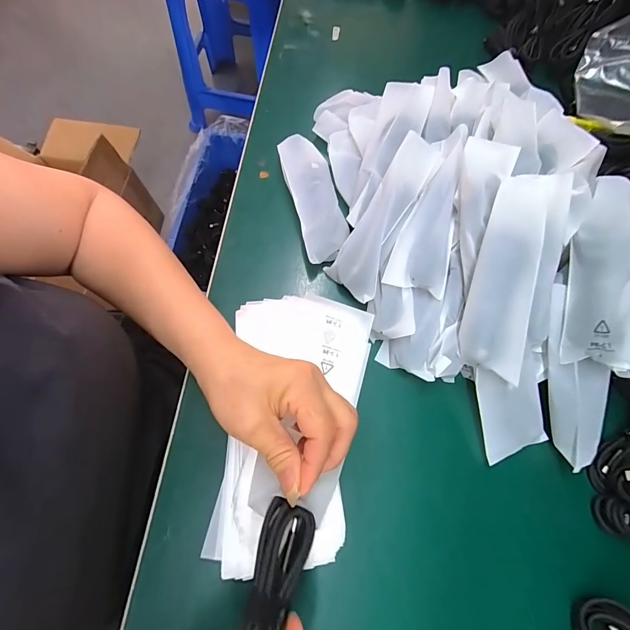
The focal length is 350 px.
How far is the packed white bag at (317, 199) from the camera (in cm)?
37.2
